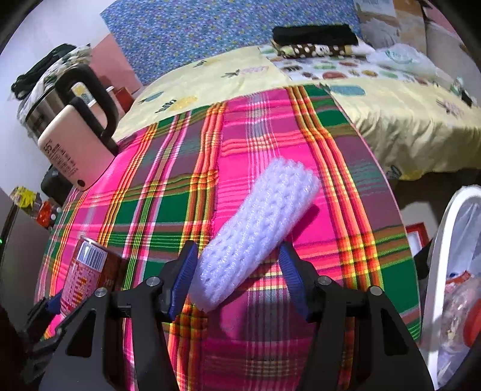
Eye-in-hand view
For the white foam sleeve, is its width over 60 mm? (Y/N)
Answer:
N
